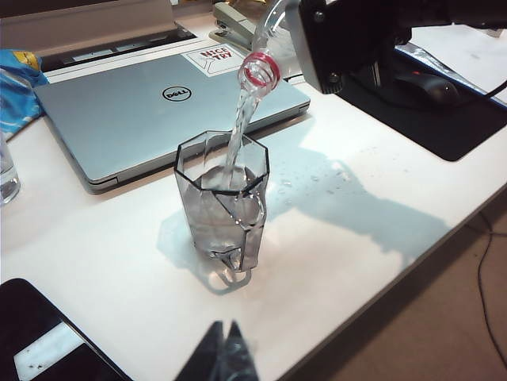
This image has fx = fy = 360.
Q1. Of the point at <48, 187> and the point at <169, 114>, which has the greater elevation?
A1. The point at <169, 114>.

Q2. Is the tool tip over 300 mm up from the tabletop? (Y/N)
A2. N.

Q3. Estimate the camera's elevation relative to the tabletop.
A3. 294 mm.

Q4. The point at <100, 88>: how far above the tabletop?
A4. 22 mm.

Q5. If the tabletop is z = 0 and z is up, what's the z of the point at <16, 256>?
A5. 0 mm.

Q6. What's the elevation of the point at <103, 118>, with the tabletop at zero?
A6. 22 mm.

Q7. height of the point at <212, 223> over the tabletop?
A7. 65 mm.

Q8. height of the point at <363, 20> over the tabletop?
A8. 199 mm.

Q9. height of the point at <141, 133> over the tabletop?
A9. 21 mm.

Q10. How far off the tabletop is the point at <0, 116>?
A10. 15 mm.

